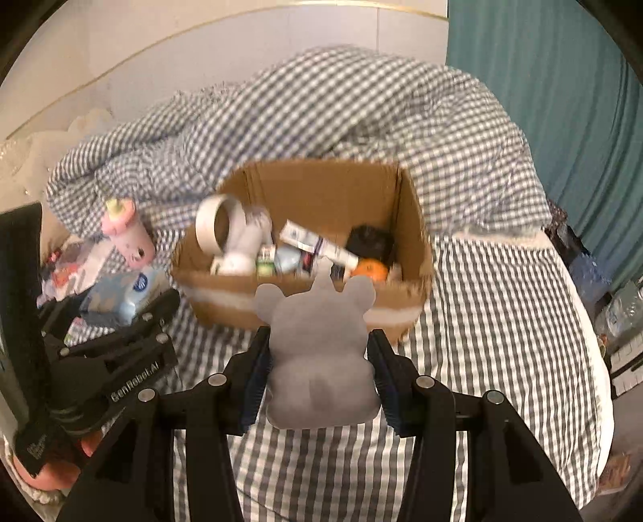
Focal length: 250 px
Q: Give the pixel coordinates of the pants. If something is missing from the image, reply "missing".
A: missing
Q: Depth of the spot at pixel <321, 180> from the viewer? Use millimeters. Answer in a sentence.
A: The spot at pixel <321, 180> sits 350 mm from the camera.
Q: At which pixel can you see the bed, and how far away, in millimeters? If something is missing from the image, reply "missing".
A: <502, 321>, 293 mm
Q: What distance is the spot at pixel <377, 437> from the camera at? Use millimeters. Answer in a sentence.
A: The estimated depth of the spot at pixel <377, 437> from the camera is 225 mm.
